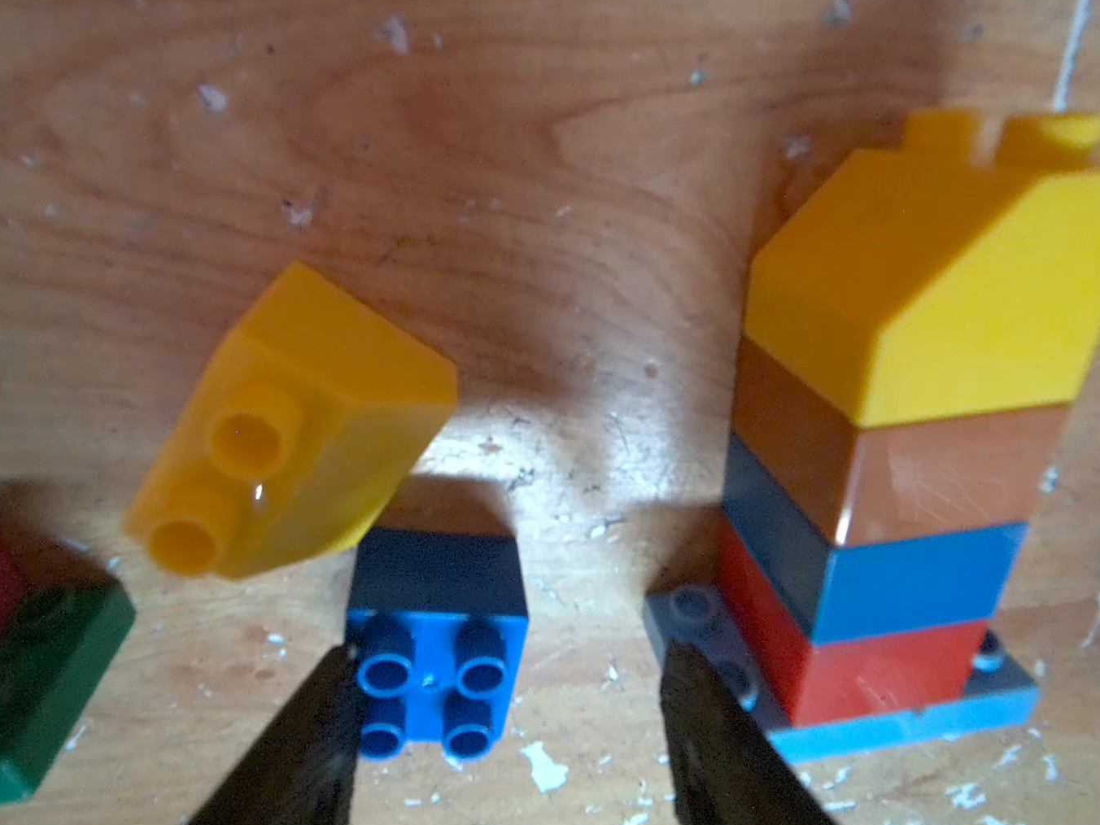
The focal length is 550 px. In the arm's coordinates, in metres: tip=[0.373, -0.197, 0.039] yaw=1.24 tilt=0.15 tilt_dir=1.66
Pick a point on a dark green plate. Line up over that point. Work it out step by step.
Dark green plate: pixel (21, 714)
Going straight down, the gripper lands at: (503, 668)
Error right in the image ~ -0.074 m
Error up in the image ~ 0.005 m (as if seen from straight overhead; perspective puts the point's pixel below the landing spot)
Image right, in the arm's axes = (cos(yaw), sin(yaw)) = (cos(1.24), sin(1.24)) = (0.325, 0.946)
Image up, in the arm's axes = (-sin(yaw), cos(yaw)) = (-0.946, 0.325)
Move = error right * image right + error up * image up = -0.074 * (0.325, 0.946) + 0.005 * (-0.946, 0.325) = (-0.029, -0.068) m
Target = tip + move = (0.373, -0.197) + (-0.029, -0.068) = (0.344, -0.265) m
Distance to move = sqrt((-0.029)**2 + (-0.068)**2) = 0.074 m
Lined up to begin with (within 0.02 m)? 0.074 >= 0.02, so no
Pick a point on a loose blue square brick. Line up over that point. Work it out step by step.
Loose blue square brick: pixel (439, 647)
Going straight down, the gripper lands at: (503, 668)
Error right in the image ~ -0.010 m
Error up in the image ~ 0.003 m
Image right, in the arm's axes = (cos(yaw), sin(yaw)) = (cos(1.24), sin(1.24)) = (0.325, 0.946)
Image up, in the arm's axes = (-sin(yaw), cos(yaw)) = (-0.946, 0.325)
Move = error right * image right + error up * image up = -0.010 * (0.325, 0.946) + 0.003 * (-0.946, 0.325) = (-0.006, -0.008) m
Target = tip + move = (0.373, -0.197) + (-0.006, -0.008) = (0.367, -0.205) m
Distance to move = sqrt((-0.006)**2 + (-0.008)**2) = 0.010 m
Lined up to begin with (within 0.02 m)? 0.010 < 0.02, so yes
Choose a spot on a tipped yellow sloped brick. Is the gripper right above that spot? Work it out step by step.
Tipped yellow sloped brick: pixel (298, 411)
Going straight down, the gripper lands at: (503, 668)
Error right in the image ~ -0.025 m
Error up in the image ~ 0.054 m
Image right, in the arm's axes = (cos(yaw), sin(yaw)) = (cos(1.24), sin(1.24)) = (0.325, 0.946)
Image up, in the arm's axes = (-sin(yaw), cos(yaw)) = (-0.946, 0.325)
Move = error right * image right + error up * image up = -0.025 * (0.325, 0.946) + 0.054 * (-0.946, 0.325) = (-0.059, -0.006) m
Target = tip + move = (0.373, -0.197) + (-0.059, -0.006) = (0.314, -0.203) m
Distance to move = sqrt((-0.059)**2 + (-0.006)**2) = 0.059 m
Lined up (within 0.02 m)? 0.059 >= 0.02, so no
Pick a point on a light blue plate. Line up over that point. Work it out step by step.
Light blue plate: pixel (911, 724)
Going straight down, the gripper lands at: (503, 668)
Error right in the image ~ 0.073 m
Error up in the image ~ -0.013 m
Image right, in the arm's axes = (cos(yaw), sin(yaw)) = (cos(1.24), sin(1.24)) = (0.325, 0.946)
Image up, in the arm's axes = (-sin(yaw), cos(yaw)) = (-0.946, 0.325)
Move = error right * image right + error up * image up = 0.073 * (0.325, 0.946) + (-0.013) * (-0.946, 0.325) = (0.036, 0.065) m
Target = tip + move = (0.373, -0.197) + (0.036, 0.065) = (0.409, -0.132) m
Distance to move = sqrt(0.036**2 + 0.065**2) = 0.074 m
Lined up to begin with (within 0.02 m)? 0.074 >= 0.02, so no
